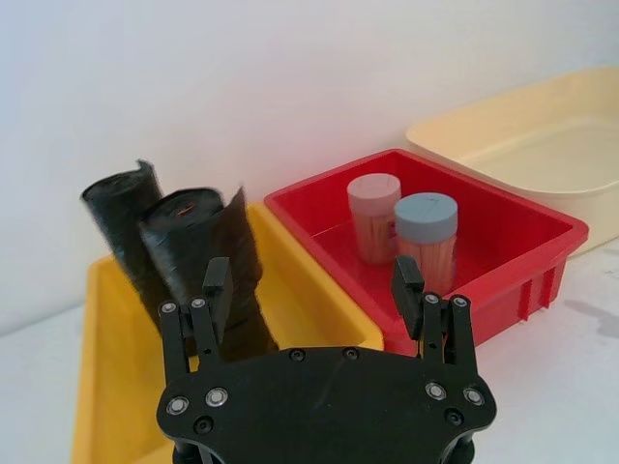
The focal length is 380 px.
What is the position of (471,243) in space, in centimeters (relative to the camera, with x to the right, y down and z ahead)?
(18.0, 1.1, 42.0)

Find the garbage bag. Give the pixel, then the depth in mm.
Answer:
(178, 254), 199 mm

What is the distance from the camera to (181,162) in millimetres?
443

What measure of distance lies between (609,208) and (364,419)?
0.38m

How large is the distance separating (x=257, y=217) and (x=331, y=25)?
243 mm

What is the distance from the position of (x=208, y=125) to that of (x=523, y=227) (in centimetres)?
34.9

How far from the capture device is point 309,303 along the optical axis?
353 mm

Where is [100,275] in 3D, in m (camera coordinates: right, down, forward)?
(-0.218, 0.043, 0.395)

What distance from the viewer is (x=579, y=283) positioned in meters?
0.36

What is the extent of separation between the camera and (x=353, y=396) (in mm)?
107

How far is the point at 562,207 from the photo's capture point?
34.8cm

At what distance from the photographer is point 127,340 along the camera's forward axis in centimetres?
37.7

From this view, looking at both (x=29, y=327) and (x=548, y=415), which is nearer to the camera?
(x=548, y=415)

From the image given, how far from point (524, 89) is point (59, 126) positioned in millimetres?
638

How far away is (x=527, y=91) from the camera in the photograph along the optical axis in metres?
0.59

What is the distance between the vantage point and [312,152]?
511mm

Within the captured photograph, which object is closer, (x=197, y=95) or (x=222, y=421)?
(x=222, y=421)
